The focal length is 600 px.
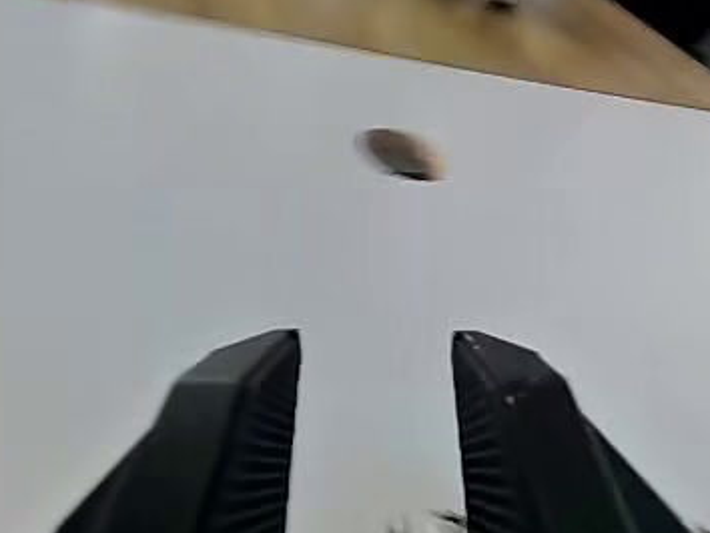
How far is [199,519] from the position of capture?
0.057m

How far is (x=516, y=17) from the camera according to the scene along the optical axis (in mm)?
643

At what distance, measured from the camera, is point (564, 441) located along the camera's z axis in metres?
0.062

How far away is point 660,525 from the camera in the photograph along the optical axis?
56 mm

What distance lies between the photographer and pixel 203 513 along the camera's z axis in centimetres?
5.8

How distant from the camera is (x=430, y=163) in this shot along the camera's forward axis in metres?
0.357

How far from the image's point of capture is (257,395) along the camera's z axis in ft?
0.233
